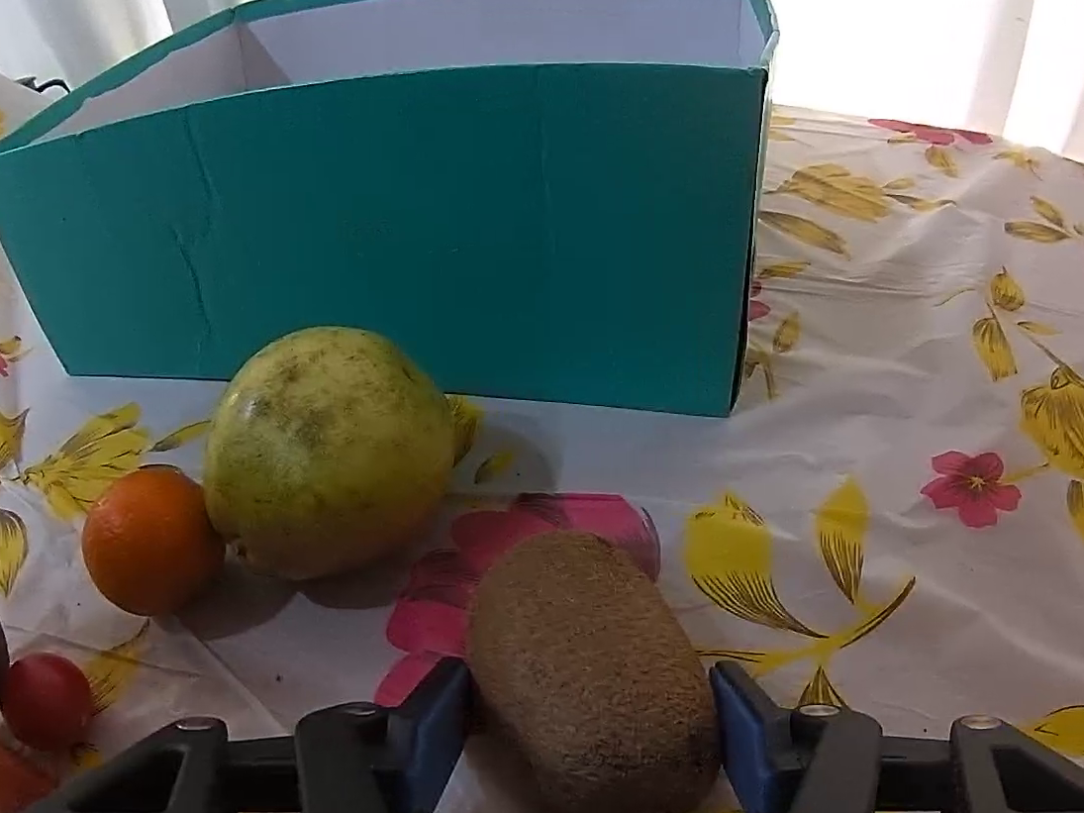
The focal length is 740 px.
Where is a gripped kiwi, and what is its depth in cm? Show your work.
Pixel: (594, 689)
Endpoints: (504, 740), (681, 629)
Size in the image = sqrt((681 - 504)**2 + (740 - 629)**2) = 209 px
True size ~ 3.7 cm
Depth = focal length * true size / size in the image = 740 * 3.7 / 209 = 13.1 cm
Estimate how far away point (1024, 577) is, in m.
0.181
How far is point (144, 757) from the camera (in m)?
0.073
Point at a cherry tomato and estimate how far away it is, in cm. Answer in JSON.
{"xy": [49, 707], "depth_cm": 14.8}
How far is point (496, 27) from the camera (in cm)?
31.6
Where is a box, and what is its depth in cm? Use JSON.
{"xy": [506, 170], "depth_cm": 17.3}
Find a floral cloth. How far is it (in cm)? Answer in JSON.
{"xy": [1034, 461], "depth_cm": 20.9}
